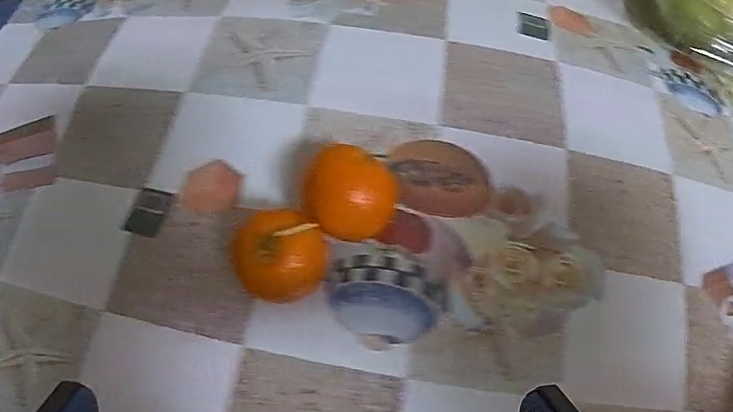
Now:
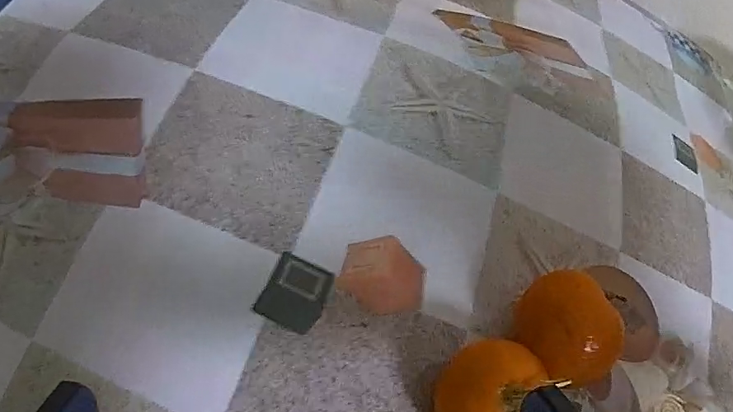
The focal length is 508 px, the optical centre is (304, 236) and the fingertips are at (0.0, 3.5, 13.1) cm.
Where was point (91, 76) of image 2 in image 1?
[22, 109]
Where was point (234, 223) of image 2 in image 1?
[110, 177]
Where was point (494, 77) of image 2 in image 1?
[312, 17]
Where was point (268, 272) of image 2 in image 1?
[132, 203]
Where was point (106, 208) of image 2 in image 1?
[36, 189]
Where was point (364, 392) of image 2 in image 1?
[197, 269]
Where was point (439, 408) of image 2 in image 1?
[234, 266]
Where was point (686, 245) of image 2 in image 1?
[527, 105]
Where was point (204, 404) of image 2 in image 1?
[93, 295]
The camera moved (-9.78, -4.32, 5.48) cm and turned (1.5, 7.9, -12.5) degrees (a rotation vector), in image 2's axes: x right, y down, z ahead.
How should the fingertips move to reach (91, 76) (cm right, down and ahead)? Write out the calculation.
Match in image 1: (22, 109)
Lens distortion: too large to triangulate
Estimated depth ≈ 19.3 cm
Right of the camera ≈ -9.0 cm
Down from the camera ≈ -6.8 cm
Offset = (right, down, depth) - fingertips = (-9.0, -6.8, 19.3) - (0.0, 3.5, 13.1) = (-9.0, -10.3, 6.2) cm
Between the fingers? no
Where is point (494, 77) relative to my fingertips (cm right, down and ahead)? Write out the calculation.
Match in image 1: (312, 17)
Lens distortion: large, but it mostly cancels out here
With the camera's turn undone = (312, 17) rotated by (-1.5, -7.9, 12.5) degrees = (288, 32)
Disparity in x = 288 - 494 = -206 px
Pixels from centre = 288 - 304 = -16 px
Depth = (focal length × move right - pixels from centre × move ahead) / disparity = (508 × (-9.78) - (-16) × 5.48) / (-206) = (-4968.24 - (-87.68)) / (-206) = -4880.56 / (-206) = 23.7 cm
Right of the camera ≈ 9.7 cm
Down from the camera ≈ -8.2 cm
Offset = (right, down, depth) - fingertips = (9.7, -8.2, 23.7) - (0.0, 3.5, 13.1) = (9.7, -11.7, 10.6) cm
Between the fingers? no
